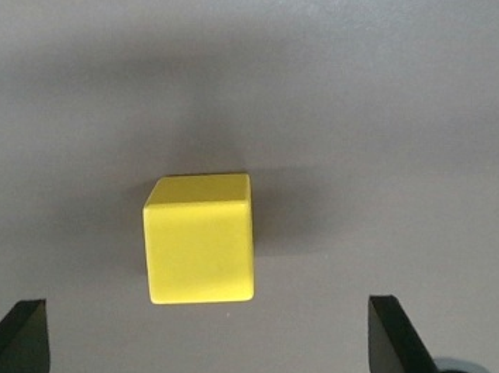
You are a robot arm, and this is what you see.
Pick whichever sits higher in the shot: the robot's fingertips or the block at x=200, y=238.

In the shot, the block at x=200, y=238 appears higher than the robot's fingertips.

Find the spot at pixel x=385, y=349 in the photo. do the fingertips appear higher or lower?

In the photo, the fingertips appear higher than the spot at pixel x=385, y=349.

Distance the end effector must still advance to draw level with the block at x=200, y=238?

The approach depth from the fingertips to the block at x=200, y=238 is about 8.9 cm.

